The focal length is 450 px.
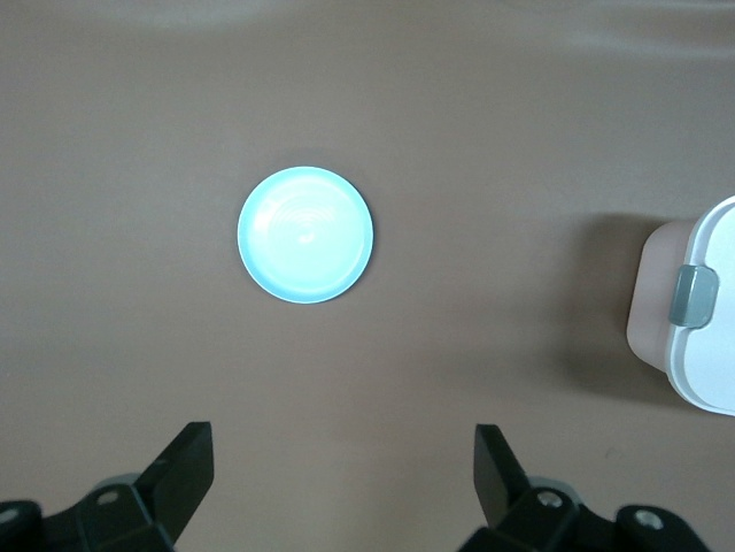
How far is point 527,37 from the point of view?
59.6 cm

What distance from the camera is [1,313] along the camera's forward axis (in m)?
0.643

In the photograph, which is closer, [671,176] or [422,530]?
[671,176]

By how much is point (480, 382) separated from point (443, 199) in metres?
0.263

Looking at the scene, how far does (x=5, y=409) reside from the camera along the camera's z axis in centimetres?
65.4

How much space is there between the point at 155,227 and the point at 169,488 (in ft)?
1.914

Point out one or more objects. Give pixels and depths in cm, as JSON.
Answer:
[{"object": "blue plate", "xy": [307, 236], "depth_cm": 61.9}]

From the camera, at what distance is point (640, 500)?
0.641 m

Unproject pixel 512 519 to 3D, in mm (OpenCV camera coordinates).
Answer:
(32, 54, 99)

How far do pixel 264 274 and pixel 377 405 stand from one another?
0.806ft

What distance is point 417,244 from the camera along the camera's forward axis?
62.1 cm

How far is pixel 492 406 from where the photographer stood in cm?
63.6

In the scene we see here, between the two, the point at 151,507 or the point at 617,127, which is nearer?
the point at 151,507

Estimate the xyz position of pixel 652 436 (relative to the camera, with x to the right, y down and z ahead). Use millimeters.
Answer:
(404, 223, 633)

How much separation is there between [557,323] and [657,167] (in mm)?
252

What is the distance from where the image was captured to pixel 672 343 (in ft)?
1.562

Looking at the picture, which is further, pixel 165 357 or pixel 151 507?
pixel 165 357

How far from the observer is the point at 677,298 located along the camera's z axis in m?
0.470
